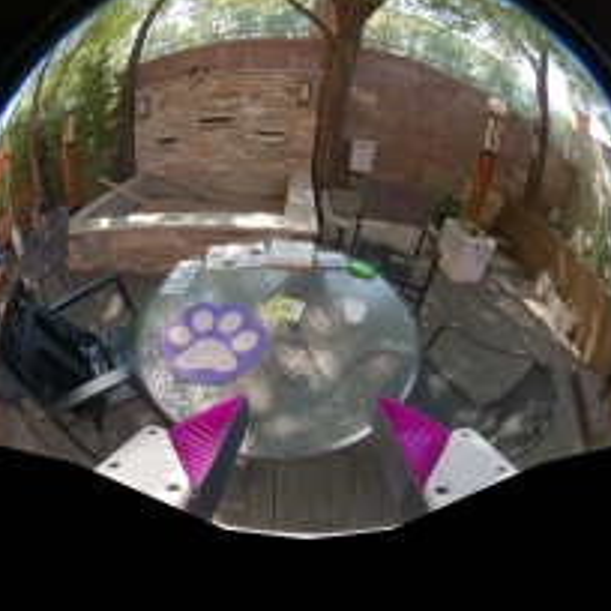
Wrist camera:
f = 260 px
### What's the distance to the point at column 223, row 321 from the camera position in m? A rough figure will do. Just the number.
0.7

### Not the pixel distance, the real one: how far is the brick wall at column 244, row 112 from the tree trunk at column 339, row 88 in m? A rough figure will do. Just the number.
1.2

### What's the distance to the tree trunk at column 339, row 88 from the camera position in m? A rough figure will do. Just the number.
2.3

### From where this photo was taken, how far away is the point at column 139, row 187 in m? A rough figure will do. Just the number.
2.8

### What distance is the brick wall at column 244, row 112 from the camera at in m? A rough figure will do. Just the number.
2.5

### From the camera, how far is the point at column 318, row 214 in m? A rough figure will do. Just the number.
2.9

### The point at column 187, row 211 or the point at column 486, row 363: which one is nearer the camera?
point at column 486, row 363

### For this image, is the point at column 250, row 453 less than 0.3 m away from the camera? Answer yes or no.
no

